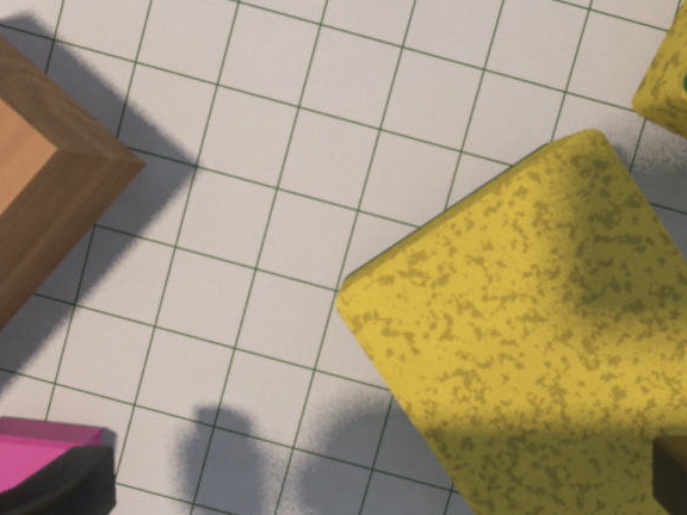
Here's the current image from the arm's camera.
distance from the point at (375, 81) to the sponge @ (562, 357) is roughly 8.4 centimeters
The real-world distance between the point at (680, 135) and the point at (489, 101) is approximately 5.0 centimeters.
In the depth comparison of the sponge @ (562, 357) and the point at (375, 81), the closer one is the sponge @ (562, 357).
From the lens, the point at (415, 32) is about 17.3 centimeters away.
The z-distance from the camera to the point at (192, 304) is 18.1 centimeters.
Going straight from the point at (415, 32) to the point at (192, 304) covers 9.3 centimeters.
